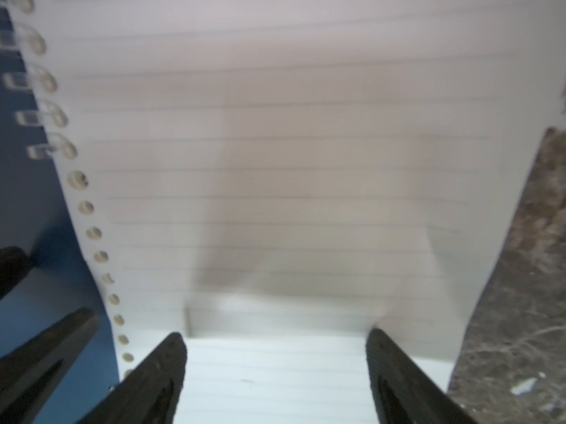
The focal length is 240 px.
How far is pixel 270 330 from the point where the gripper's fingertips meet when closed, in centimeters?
0.6

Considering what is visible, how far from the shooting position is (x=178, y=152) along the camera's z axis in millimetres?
78

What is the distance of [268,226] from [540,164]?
9.0 cm

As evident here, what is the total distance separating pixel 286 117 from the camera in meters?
0.074

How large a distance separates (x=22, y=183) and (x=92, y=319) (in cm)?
5.6

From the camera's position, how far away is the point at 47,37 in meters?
0.069

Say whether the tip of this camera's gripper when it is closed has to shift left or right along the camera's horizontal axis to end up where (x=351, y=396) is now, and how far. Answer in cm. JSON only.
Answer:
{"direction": "right", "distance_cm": 3.5}

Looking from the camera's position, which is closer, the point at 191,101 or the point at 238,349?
the point at 191,101

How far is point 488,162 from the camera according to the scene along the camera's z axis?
78 millimetres

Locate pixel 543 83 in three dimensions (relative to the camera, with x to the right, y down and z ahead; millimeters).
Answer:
(74, -34, 70)

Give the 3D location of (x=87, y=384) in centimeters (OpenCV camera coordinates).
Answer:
(-10.3, 8.5, 12.1)

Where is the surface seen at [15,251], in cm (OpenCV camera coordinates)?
(-11.1, 1.5, 9.4)

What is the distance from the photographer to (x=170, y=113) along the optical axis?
0.074 meters

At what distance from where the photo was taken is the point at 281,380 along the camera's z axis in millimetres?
110

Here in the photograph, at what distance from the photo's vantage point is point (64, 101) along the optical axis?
0.075 meters

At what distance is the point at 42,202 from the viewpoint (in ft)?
0.290

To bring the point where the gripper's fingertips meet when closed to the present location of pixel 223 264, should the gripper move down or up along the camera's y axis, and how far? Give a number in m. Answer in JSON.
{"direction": "up", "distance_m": 0.031}

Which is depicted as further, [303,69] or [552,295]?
[552,295]

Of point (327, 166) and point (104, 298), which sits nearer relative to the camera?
point (327, 166)

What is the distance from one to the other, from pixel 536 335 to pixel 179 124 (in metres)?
0.154

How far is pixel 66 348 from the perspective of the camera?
0.272 feet

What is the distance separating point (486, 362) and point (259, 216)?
11.2 cm

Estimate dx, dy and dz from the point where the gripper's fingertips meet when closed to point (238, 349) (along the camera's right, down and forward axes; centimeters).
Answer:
(-1.6, 0.7, 0.9)

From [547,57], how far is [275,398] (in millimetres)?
153

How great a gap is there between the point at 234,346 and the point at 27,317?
0.337 ft
